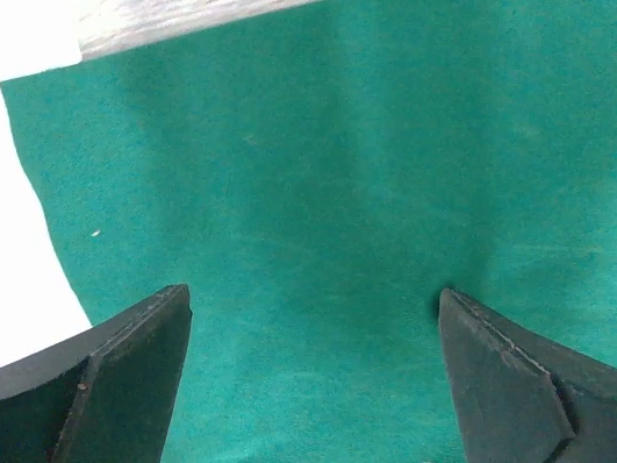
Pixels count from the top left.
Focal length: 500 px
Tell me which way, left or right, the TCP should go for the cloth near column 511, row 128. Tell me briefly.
Right for the cloth near column 511, row 128.
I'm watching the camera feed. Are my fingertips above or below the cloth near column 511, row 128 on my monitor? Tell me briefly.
The fingertips appear below the cloth near column 511, row 128 in the photo.
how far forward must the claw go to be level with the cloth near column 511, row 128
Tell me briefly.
The cloth near column 511, row 128 is 1.9 cm ahead.
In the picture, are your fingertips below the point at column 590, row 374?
No.
